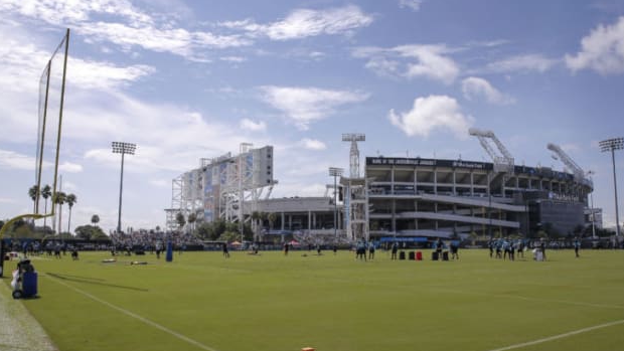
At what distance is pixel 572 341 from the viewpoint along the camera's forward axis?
9507 millimetres

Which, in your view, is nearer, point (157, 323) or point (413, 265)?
point (157, 323)

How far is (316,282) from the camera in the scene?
23.3 meters

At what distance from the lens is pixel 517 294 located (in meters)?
17.2

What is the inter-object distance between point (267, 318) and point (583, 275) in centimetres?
1958

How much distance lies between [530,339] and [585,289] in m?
10.6

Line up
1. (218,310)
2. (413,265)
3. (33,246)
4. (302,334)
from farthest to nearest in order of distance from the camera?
(33,246) > (413,265) > (218,310) > (302,334)

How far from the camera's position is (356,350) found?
356 inches

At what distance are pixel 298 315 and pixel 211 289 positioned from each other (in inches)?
318

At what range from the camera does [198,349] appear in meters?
9.23

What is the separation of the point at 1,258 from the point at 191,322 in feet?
63.5

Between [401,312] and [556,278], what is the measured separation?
13.7 metres

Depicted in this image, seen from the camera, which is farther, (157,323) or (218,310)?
(218,310)

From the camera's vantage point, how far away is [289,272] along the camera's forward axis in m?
30.4

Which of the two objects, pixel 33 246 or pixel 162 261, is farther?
pixel 33 246

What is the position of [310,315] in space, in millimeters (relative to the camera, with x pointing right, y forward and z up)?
(-37, 13227, -3705)

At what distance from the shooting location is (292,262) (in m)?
41.8

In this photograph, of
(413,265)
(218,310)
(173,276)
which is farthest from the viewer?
(413,265)

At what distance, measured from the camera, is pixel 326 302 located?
15.9 metres

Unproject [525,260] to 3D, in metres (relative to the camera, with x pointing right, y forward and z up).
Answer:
(17.89, 41.43, -7.17)

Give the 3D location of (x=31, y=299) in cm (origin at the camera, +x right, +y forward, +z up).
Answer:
(-944, 1711, -418)

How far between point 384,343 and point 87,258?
48505mm

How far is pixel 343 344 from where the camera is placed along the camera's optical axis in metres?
9.58
